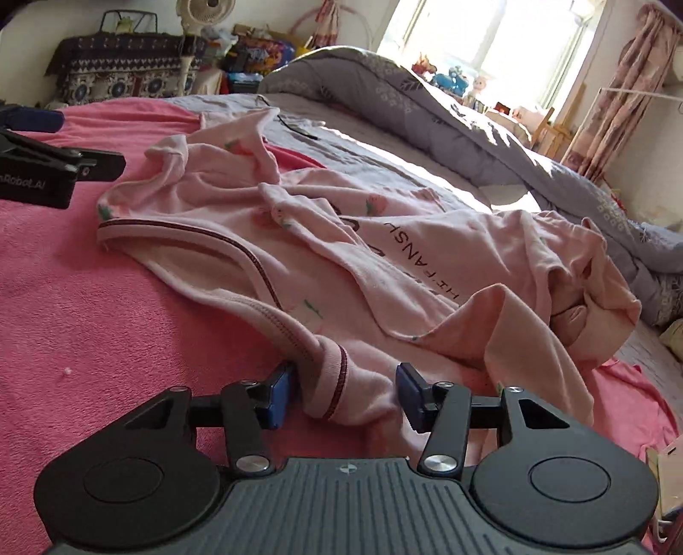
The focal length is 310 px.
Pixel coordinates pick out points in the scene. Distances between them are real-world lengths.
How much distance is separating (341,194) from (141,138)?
0.890 ft

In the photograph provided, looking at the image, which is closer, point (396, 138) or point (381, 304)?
point (381, 304)

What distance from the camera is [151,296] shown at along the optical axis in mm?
132

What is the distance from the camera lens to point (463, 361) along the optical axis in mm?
168

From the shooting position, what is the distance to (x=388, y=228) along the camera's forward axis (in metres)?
0.224

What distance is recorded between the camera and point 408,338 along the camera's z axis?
163 millimetres

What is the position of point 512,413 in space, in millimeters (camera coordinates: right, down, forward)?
(43, 31, 72)

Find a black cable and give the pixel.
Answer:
[292,129]

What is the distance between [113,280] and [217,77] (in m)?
1.776

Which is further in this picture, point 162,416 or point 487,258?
point 487,258

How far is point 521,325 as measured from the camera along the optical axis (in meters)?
0.150

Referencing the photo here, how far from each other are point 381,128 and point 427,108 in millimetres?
153

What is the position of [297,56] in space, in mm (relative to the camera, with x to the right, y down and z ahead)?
(-353, -1617, 1720)

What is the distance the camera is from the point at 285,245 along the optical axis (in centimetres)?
18.0

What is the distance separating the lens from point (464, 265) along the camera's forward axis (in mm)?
227

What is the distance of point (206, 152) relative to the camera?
0.200 m

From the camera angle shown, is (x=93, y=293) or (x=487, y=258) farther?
(x=487, y=258)

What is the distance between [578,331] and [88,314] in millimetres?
385
